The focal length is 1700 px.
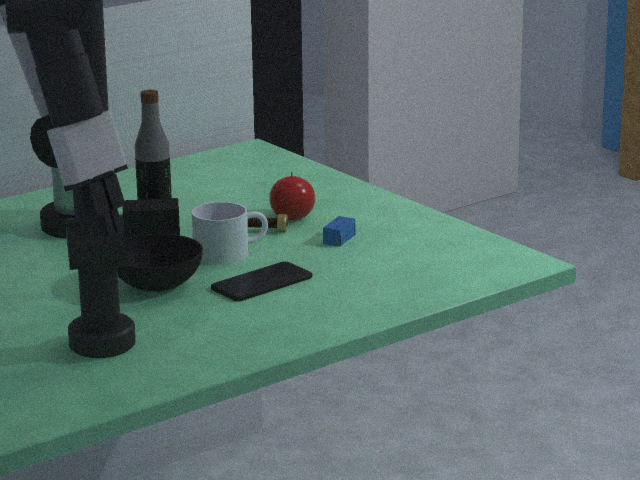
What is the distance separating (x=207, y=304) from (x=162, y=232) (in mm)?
283

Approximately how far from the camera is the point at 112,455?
3.453m

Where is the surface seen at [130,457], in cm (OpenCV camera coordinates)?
(-38.9, 44.6, 348.3)

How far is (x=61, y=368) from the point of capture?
2.412 meters

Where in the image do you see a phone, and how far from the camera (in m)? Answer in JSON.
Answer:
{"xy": [261, 281], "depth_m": 2.685}

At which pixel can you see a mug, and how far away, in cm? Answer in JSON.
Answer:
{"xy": [224, 231], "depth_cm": 275.8}

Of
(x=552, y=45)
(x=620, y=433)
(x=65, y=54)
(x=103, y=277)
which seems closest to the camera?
(x=65, y=54)

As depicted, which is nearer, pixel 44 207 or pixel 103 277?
pixel 103 277

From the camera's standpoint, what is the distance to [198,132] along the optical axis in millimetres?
3359

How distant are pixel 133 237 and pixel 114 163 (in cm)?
82.1

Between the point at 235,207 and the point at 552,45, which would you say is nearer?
the point at 235,207

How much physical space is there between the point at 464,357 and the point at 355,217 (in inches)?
44.50

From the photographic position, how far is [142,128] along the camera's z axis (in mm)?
2912

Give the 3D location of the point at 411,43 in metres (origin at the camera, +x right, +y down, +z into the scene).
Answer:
(0.253, -0.544, 4.698)

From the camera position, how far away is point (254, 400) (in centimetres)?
364.6

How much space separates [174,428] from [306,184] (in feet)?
2.669

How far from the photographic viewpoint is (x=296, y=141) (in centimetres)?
468.7

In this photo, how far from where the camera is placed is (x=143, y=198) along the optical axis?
115.92 inches

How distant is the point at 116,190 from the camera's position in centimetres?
192.9
